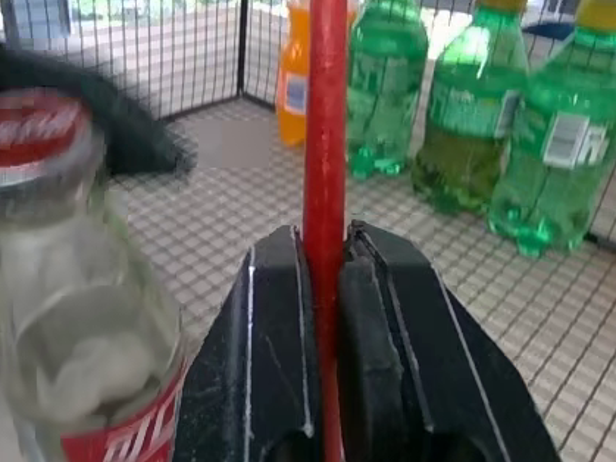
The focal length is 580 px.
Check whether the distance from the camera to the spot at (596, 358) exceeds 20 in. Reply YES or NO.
NO
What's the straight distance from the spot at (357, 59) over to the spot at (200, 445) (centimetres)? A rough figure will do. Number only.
37
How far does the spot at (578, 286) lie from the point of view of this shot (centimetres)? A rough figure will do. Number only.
37
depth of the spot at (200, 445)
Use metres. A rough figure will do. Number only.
0.06
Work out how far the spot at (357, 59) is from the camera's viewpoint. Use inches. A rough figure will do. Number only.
16
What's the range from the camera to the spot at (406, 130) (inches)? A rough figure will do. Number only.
17
